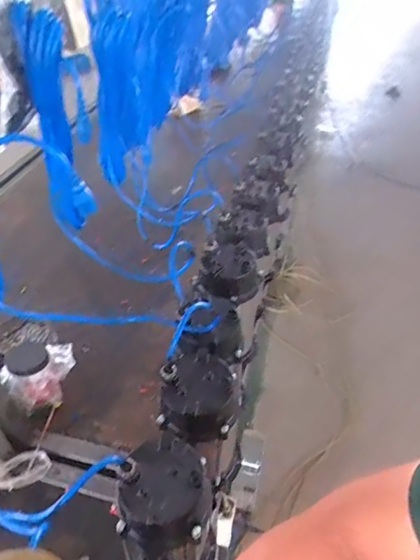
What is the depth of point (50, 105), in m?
0.671
